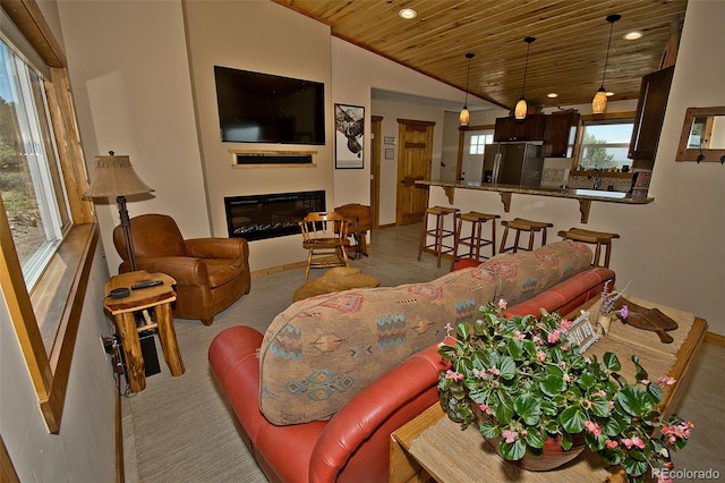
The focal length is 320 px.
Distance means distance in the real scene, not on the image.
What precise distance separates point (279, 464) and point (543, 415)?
770mm

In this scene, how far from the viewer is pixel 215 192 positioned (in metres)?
3.54

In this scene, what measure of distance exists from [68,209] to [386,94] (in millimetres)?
4622

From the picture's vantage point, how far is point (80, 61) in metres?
2.80

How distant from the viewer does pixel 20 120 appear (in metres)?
1.74

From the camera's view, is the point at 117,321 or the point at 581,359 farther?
the point at 117,321

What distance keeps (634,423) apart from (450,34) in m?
4.27

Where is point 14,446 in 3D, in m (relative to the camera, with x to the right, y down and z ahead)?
(-0.67, 0.39, 0.62)

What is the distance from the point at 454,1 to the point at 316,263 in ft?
10.1

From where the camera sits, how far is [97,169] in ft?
7.23

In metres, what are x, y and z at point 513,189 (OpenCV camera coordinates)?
(1.72, -0.58, 3.65)

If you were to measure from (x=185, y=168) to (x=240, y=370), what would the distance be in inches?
113

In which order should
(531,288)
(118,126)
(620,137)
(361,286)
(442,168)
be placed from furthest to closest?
1. (442,168)
2. (620,137)
3. (118,126)
4. (361,286)
5. (531,288)

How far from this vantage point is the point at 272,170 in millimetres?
3916

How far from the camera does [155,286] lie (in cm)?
210

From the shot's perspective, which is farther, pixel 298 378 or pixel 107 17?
pixel 107 17

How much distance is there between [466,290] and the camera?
44.9 inches

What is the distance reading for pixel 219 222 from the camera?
3.63 meters

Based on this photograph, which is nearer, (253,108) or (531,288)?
(531,288)

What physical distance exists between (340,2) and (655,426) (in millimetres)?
4165

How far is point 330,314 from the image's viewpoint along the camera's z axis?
889mm

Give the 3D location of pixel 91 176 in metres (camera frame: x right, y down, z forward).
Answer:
(-2.48, -0.60, 2.95)

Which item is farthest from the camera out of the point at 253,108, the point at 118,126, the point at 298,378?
the point at 253,108
